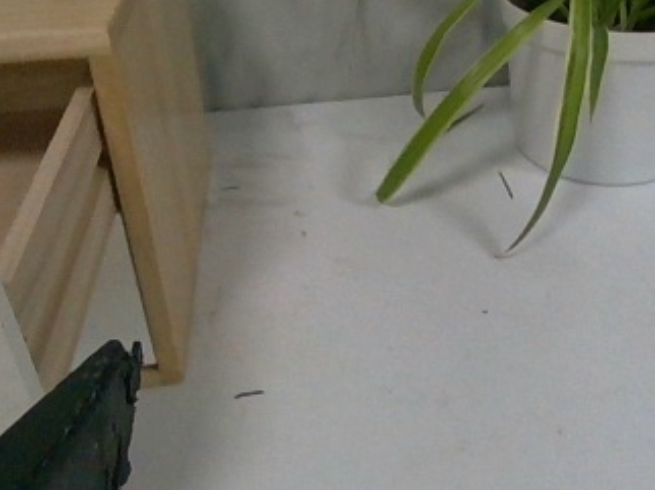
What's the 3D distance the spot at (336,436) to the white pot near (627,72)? about 11.9 inches
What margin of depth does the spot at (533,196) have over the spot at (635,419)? about 6.4 inches
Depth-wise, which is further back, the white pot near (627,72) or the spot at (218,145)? the spot at (218,145)
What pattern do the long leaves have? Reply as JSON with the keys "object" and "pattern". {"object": "leaves", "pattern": "lengthwise stripes"}
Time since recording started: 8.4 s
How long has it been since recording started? 8.4 s
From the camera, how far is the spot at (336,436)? about 17.0 inches
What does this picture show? A white surface with a light wooden drawer unit on the left, its drawer pulled open, a green-leaved plant in a white container at the top right, and a dark gripper tip at the lower left.
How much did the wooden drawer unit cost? The photo can't show what it cost.
